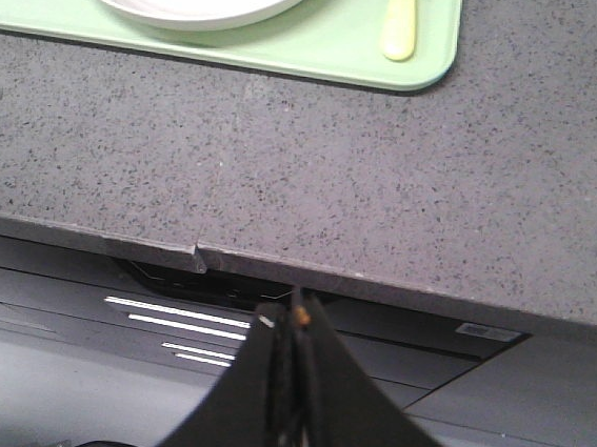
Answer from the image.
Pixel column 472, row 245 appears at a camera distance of 29.8 centimetres.
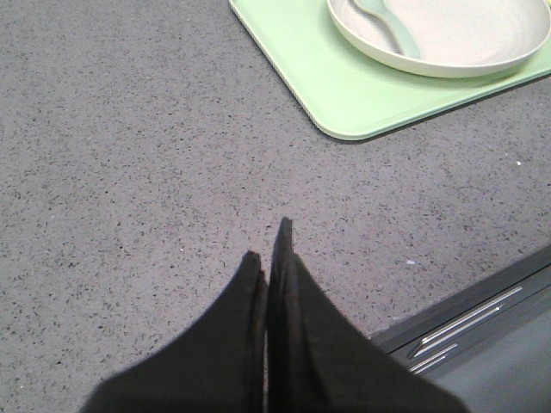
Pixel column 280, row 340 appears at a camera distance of 8.9 centimetres.
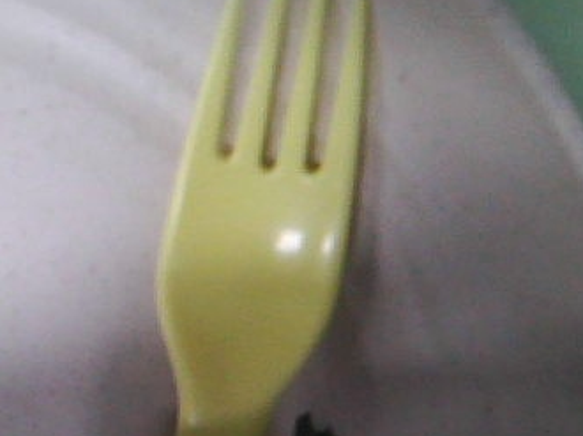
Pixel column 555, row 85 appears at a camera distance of 12.9 centimetres.
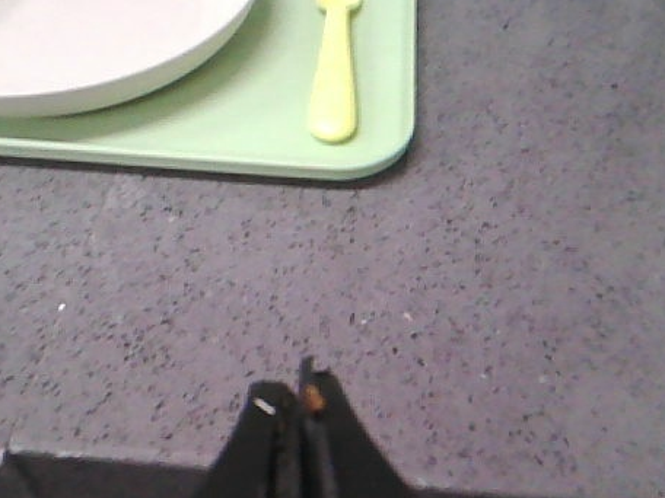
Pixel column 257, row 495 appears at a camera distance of 7.9 centimetres.
